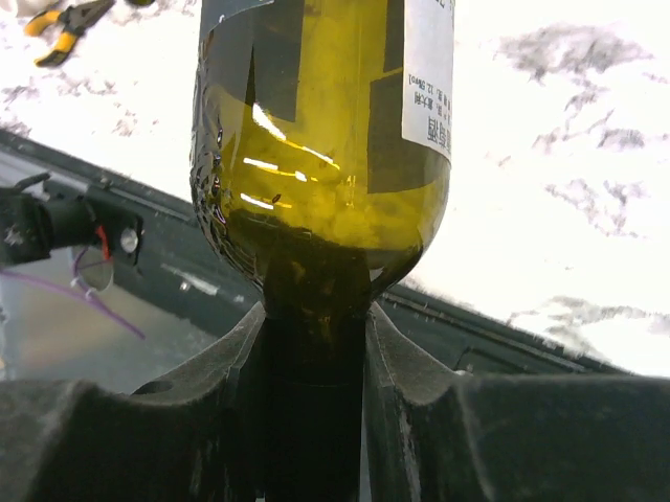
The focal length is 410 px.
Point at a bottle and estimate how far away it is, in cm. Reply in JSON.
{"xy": [321, 146], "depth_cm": 9.1}
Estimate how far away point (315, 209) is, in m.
0.09
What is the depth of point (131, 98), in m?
0.48
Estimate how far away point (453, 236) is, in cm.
34.0
